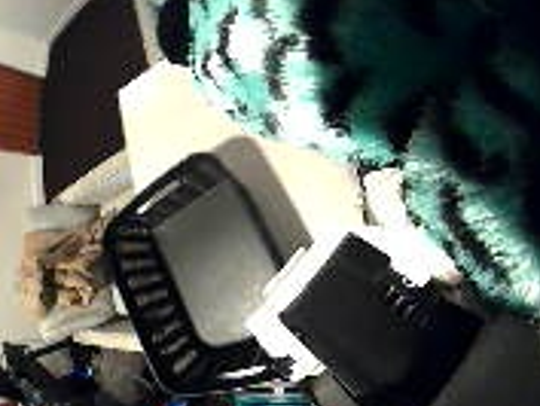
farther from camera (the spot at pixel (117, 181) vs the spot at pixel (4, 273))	The spot at pixel (4, 273)
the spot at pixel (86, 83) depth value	182.4 centimetres
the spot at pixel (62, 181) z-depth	174.3 centimetres
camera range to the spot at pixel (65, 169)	174.5 centimetres
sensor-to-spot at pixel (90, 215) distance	92.5 centimetres
